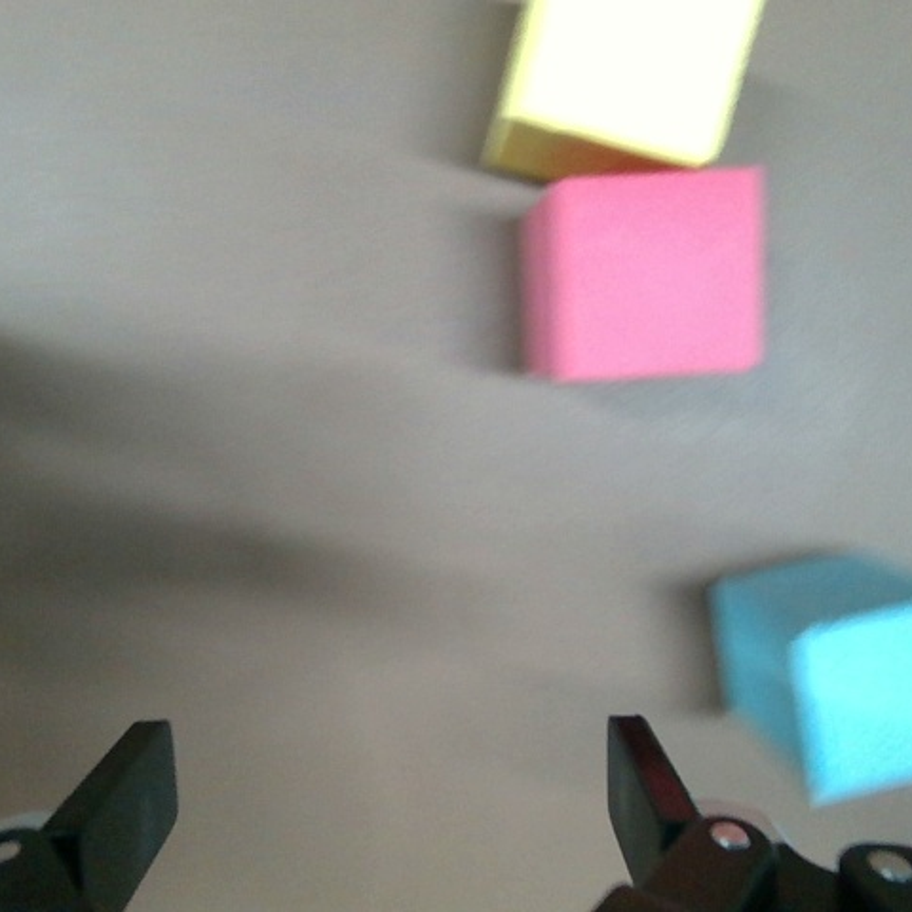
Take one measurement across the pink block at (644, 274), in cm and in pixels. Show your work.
Actual span ≈ 6.1 cm
Edge pixels: (640, 172), (649, 376)
Apparent span = √((649 − 640)² + (376 − 172)²) = 204 px
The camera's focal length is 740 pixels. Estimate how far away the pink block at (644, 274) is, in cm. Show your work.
Depth = focal length × actual span ÷ apparent span = 740 × 6.1 ÷ 204 = 22.1 cm
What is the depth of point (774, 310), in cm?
27.7
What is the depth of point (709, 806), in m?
0.302
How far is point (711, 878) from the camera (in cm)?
9.5
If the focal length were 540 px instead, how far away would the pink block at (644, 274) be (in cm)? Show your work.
Depth = focal length × actual span ÷ apparent span = 540 × 6.1 ÷ 204 = 16.1 cm
